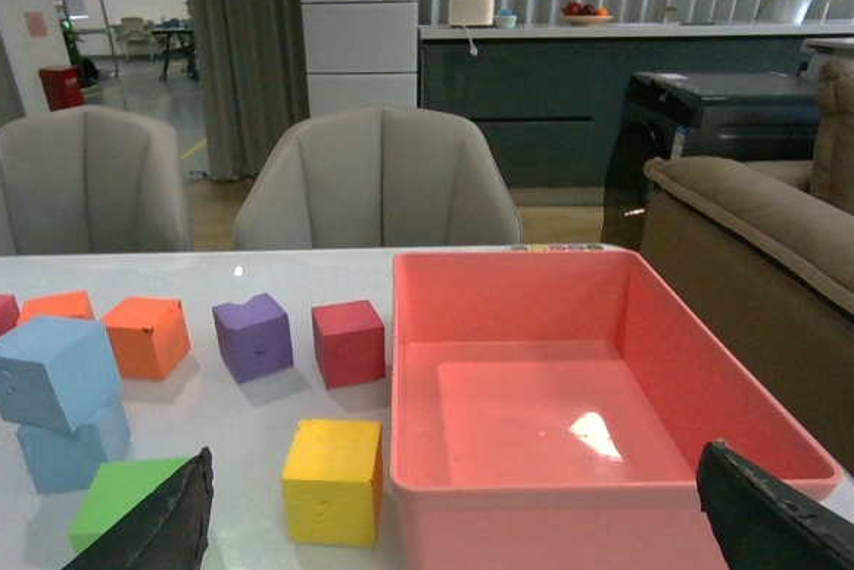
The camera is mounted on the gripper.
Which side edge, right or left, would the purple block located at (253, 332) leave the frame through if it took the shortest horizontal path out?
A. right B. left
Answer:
B.
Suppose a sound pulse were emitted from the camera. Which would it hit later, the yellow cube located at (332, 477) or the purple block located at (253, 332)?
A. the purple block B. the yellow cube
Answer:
A.
